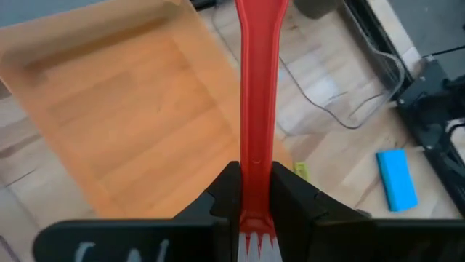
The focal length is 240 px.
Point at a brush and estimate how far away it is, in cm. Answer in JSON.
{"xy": [260, 13], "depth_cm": 8.5}
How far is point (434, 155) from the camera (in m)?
0.479
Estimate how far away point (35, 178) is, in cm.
22.8
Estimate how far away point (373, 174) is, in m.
0.417
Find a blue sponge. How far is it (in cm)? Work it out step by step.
Pixel: (402, 199)
Edges: (390, 151), (405, 209)
Span in pixels = sqrt((405 - 390)**2 + (209 - 151)**2) = 60 px
True span ~ 10.4 cm
Depth = focal length * true span / span in pixels = 240 * 10.4 / 60 = 41.6 cm
